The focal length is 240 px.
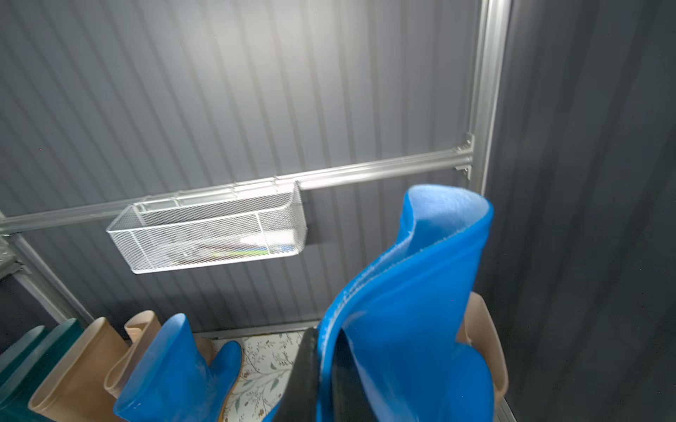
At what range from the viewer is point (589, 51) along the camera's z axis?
0.268 meters

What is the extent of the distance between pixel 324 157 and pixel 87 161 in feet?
1.808

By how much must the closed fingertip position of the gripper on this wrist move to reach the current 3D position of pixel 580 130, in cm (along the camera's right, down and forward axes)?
(31.0, -13.8, 19.4)

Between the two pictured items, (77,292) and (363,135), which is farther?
(77,292)

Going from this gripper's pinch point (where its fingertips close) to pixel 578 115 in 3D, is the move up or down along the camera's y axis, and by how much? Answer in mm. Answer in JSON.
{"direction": "up", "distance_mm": 155}

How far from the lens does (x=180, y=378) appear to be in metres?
0.449

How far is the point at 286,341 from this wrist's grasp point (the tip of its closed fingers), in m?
0.712

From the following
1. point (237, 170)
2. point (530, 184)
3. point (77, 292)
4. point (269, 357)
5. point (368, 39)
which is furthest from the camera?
point (77, 292)

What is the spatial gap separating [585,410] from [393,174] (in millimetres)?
446

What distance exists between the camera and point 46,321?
71.1 cm

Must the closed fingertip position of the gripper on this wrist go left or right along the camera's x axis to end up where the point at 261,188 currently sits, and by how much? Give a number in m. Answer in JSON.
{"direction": "left", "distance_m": 0.150}

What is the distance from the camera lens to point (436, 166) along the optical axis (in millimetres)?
522

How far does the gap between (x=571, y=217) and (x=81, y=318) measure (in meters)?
1.254

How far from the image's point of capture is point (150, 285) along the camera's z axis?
71.9cm

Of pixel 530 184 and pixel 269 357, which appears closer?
pixel 530 184

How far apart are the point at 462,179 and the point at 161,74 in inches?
26.09

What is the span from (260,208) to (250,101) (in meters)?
0.213

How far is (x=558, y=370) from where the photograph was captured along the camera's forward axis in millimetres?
374

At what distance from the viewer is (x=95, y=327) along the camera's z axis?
1.705 ft

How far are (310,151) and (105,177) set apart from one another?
49.5cm

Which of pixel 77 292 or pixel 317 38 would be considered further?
pixel 77 292

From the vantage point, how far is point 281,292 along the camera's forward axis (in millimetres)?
720

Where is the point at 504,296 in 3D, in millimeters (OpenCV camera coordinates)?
(370, 174, 495)

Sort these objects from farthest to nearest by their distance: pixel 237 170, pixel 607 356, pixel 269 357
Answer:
1. pixel 269 357
2. pixel 237 170
3. pixel 607 356

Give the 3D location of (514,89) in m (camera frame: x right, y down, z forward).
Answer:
(0.307, -0.180, 0.388)

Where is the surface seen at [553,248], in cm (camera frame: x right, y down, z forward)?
(33.7, 5.8, 35.1)

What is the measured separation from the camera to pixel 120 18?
16.75 inches
